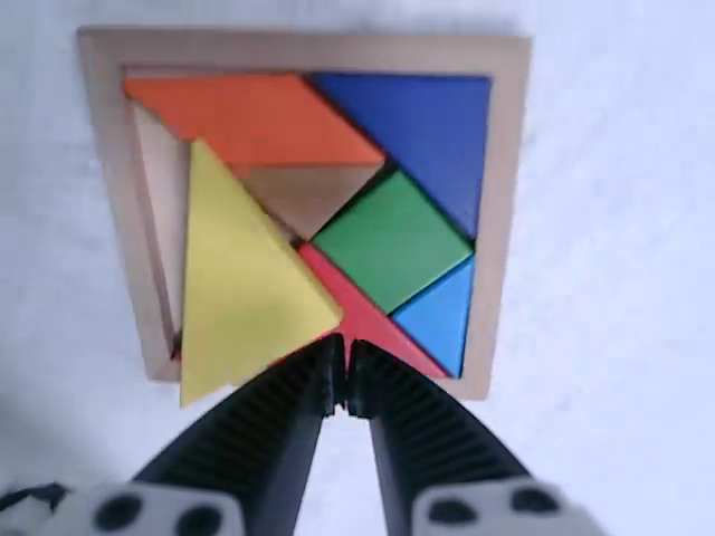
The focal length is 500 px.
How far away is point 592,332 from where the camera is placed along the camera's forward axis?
16.5 centimetres

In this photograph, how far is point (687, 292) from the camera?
0.518 feet

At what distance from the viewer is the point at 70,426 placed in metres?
0.206

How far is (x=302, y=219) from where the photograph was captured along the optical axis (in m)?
0.155

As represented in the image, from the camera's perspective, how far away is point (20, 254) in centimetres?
17.1

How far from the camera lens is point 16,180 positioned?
0.159 metres

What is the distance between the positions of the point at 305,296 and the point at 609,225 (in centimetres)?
9.5

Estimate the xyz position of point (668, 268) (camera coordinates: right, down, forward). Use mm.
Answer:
(92, 0, 155)

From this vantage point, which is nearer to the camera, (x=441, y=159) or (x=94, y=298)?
(x=441, y=159)

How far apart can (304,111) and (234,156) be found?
25 mm

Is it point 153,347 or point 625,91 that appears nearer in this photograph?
point 625,91

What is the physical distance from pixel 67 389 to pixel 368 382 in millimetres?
144

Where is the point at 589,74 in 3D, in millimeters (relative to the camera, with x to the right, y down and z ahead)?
(58, -52, 135)

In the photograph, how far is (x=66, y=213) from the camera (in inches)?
6.42

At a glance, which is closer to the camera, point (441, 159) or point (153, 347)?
point (441, 159)

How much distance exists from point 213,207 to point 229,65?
0.132 feet

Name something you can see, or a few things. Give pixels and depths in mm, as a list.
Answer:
- large yellow triangle (240,279): 161 mm

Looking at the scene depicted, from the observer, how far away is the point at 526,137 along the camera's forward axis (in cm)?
14.3
